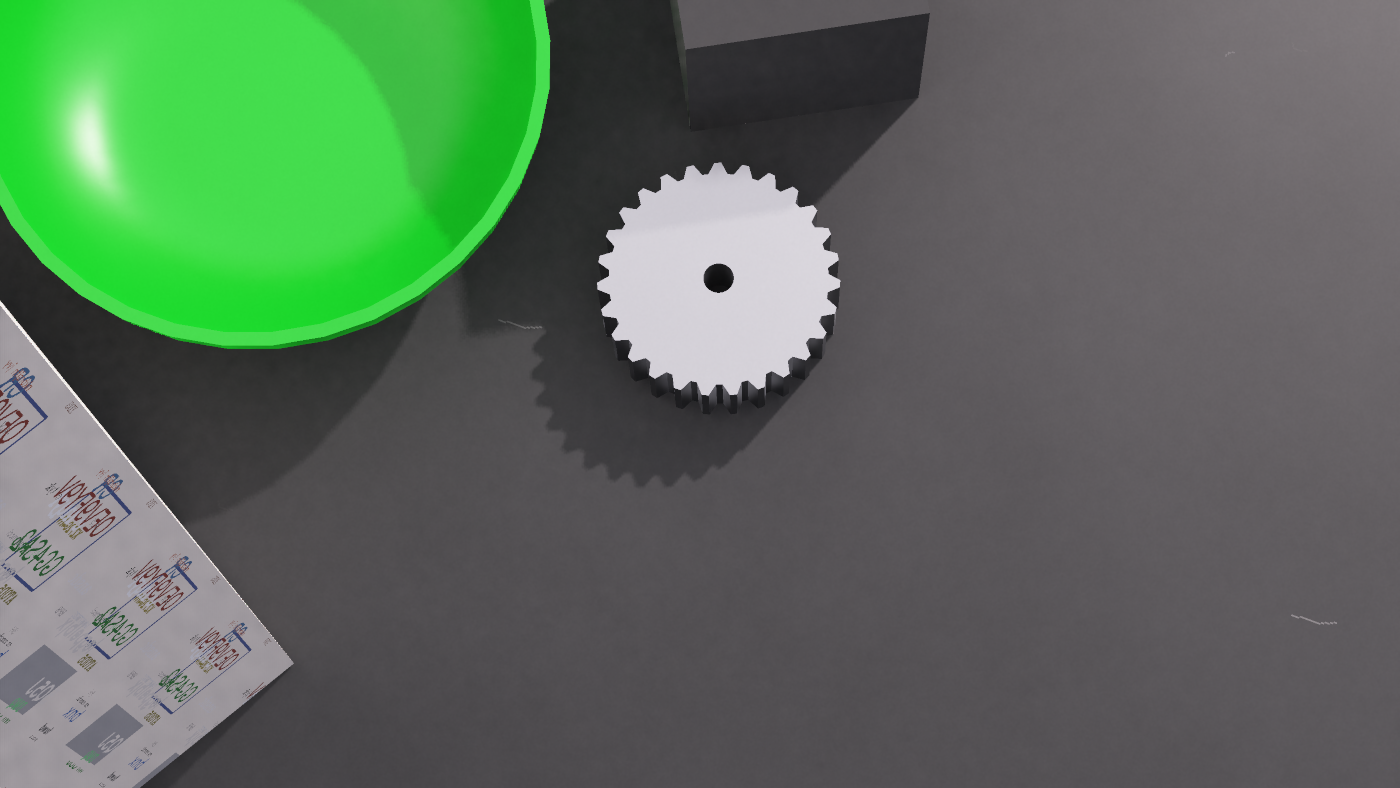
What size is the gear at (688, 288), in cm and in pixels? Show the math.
True size ≈ 5.3 cm
Edges: (597, 288), (839, 288)
Size in pixels = 839 − 597 = 242 px
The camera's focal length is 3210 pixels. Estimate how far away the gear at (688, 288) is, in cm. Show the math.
Distance from the camera = focal length × true size / size in pixels = 3210 × 5.3 / 242 = 70.3 cm
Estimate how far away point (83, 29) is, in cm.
73.0
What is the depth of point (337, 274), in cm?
71.8
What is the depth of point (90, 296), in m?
0.69
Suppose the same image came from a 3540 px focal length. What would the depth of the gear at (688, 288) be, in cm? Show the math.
Distance from the camera = focal length × true size / size in pixels = 3540 × 5.3 / 242 = 77.5 cm
